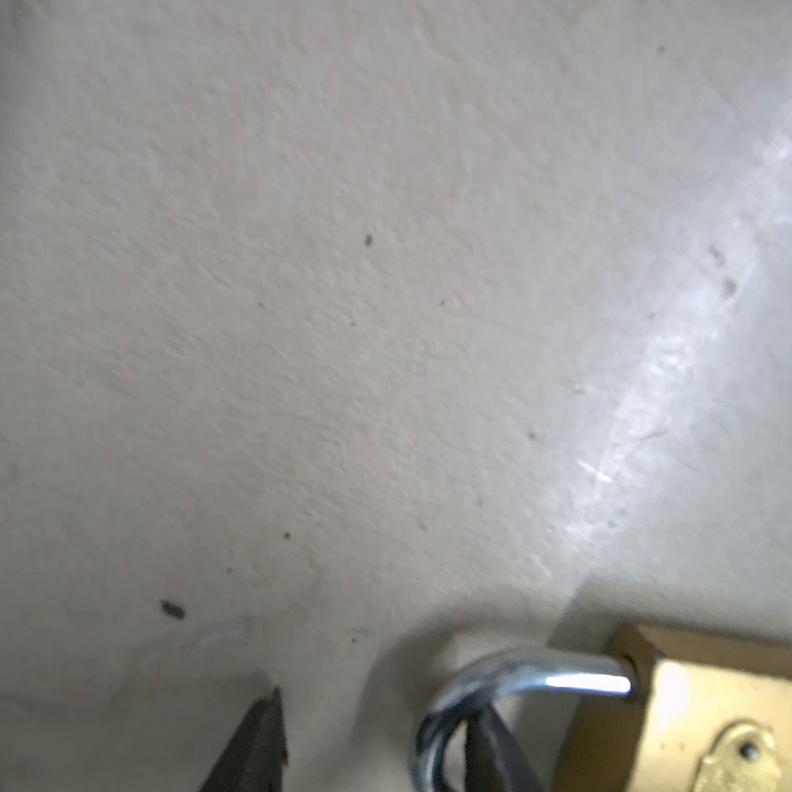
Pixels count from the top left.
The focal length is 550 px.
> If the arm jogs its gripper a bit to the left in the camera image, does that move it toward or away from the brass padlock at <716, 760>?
Away from.
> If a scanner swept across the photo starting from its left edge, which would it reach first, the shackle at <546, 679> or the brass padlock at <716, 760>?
The shackle.
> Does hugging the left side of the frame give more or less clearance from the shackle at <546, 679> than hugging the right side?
More.
